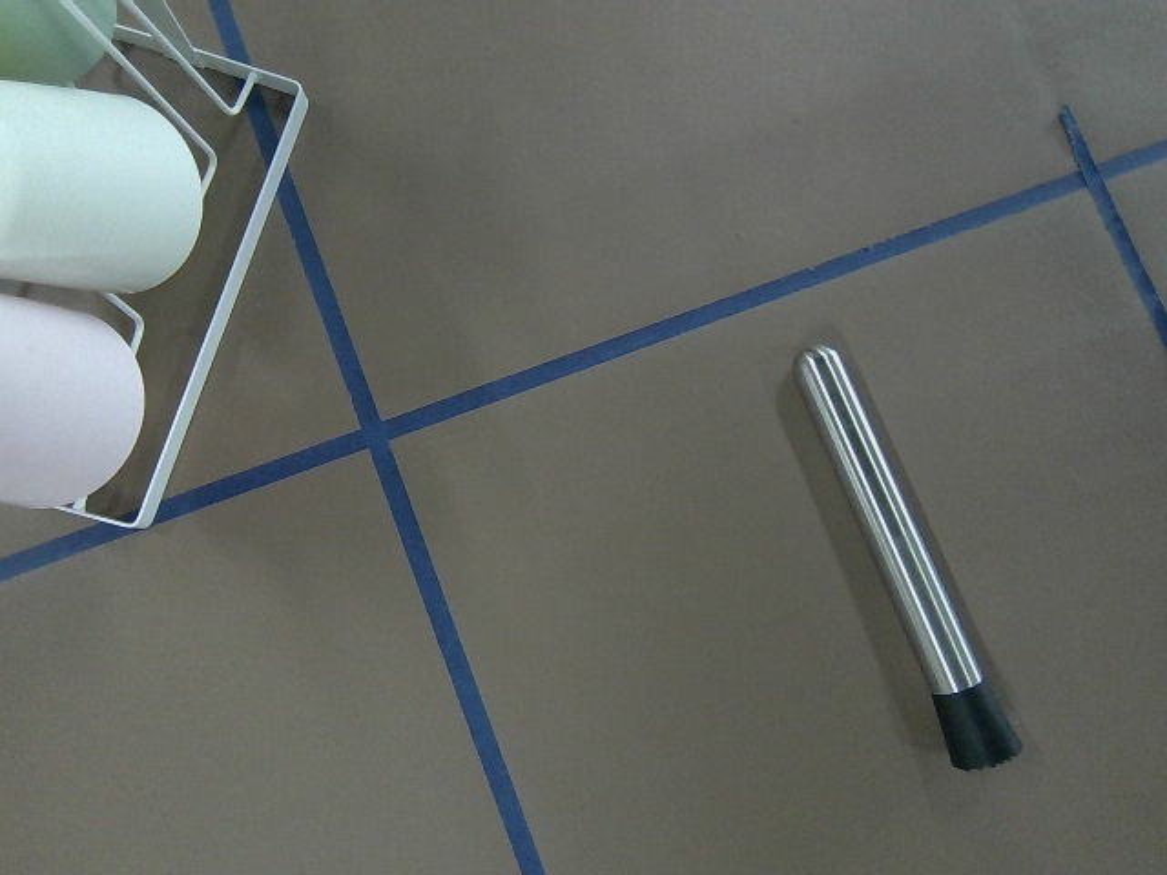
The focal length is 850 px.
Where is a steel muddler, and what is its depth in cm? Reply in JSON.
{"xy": [905, 545], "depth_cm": 40.8}
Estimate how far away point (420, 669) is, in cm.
39.4
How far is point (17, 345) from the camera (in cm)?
26.2
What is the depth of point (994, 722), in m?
0.396
